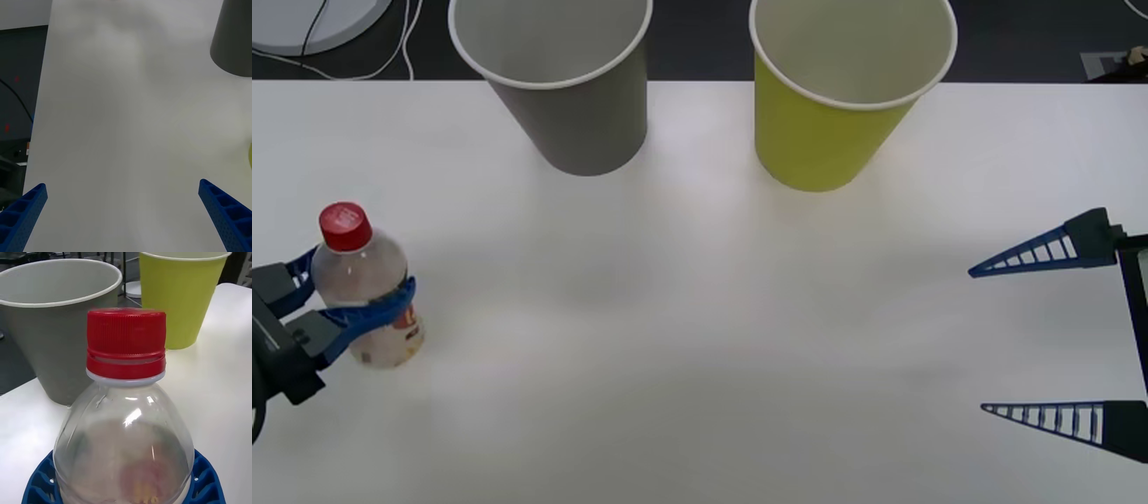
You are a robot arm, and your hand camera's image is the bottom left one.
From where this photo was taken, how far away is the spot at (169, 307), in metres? 0.478 metres
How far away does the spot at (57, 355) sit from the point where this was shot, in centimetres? 31.8 centimetres
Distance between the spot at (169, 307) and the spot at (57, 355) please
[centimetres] 29.1 centimetres
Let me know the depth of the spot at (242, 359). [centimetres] 53.9 centimetres
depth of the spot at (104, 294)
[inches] 11.1 inches
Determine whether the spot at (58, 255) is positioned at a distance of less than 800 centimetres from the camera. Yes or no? Yes
